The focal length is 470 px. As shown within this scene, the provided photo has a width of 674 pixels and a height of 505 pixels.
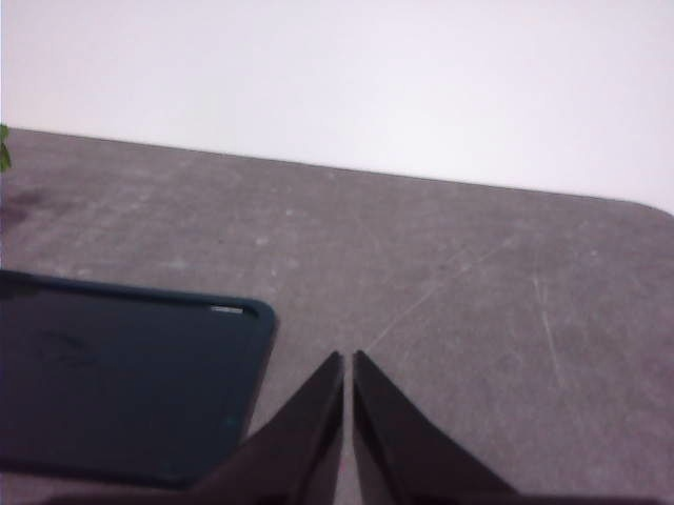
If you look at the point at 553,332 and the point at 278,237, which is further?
the point at 278,237

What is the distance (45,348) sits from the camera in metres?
0.311

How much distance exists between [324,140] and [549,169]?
1.129 ft

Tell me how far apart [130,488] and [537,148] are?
0.673 meters

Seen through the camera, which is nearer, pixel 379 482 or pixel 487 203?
pixel 379 482

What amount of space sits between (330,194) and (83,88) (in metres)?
0.408

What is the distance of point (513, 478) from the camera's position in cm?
26.9

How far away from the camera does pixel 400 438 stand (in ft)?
0.258

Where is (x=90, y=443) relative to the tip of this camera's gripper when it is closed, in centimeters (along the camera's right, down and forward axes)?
(-13.6, 7.2, 12.9)

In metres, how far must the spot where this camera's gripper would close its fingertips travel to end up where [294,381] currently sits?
0.207

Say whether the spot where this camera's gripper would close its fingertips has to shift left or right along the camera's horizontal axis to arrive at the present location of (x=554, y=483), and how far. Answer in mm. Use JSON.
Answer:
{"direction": "right", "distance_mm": 117}

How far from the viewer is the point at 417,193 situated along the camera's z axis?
0.683 m

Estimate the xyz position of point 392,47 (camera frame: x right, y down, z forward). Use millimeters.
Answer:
(65, -280, 656)

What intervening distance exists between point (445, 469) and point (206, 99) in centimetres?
71.8

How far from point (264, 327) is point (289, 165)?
420mm

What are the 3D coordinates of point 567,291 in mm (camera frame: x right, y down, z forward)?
(218, 40, 469)

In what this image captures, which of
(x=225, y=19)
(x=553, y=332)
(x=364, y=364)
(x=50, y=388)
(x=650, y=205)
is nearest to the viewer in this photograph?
(x=364, y=364)

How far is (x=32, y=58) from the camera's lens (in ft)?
2.264

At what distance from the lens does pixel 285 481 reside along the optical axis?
6.8cm

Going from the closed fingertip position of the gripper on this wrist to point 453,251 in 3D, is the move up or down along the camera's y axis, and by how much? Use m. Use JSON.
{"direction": "up", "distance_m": 0.029}

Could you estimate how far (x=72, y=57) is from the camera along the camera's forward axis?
686 mm

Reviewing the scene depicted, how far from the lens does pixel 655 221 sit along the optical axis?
27.16 inches

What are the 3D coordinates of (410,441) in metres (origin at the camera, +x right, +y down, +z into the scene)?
(0.011, 0.031, 0.078)

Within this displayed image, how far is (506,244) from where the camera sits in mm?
556

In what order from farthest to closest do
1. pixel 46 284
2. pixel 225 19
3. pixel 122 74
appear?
pixel 122 74
pixel 225 19
pixel 46 284

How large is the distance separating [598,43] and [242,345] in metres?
0.619

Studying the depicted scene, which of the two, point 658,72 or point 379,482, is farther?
point 658,72
